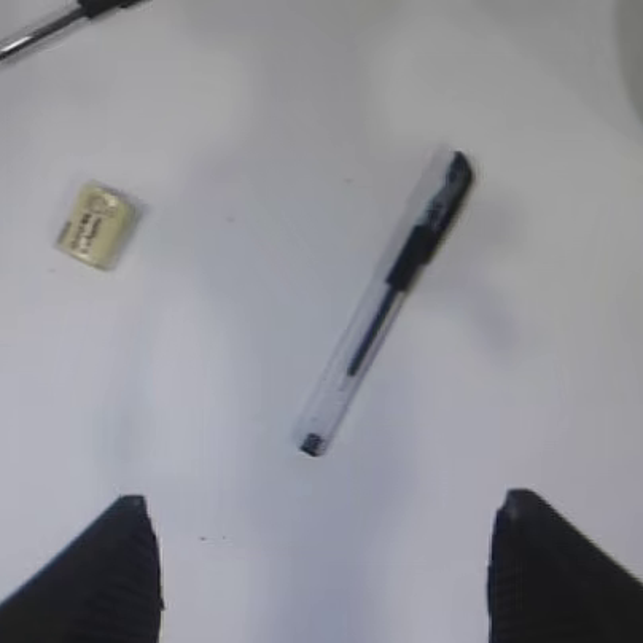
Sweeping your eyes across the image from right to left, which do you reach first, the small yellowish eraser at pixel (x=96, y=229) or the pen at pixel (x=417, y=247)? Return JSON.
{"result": "the pen"}
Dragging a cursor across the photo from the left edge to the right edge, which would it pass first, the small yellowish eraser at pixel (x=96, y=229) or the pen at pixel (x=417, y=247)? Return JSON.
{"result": "the small yellowish eraser"}
